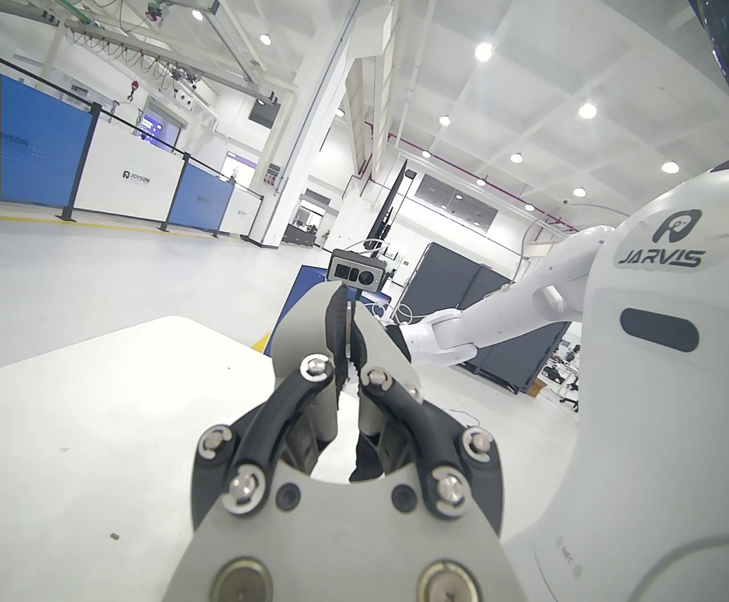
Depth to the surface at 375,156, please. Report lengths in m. 6.877 metres
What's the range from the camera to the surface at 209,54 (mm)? 4468 millimetres
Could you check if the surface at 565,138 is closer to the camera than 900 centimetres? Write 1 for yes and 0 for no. 1
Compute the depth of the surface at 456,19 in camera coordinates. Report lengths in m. 3.481 metres
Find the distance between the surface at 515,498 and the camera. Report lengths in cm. 173.7 centimetres
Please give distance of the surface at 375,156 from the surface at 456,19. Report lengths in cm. 349.9 centimetres
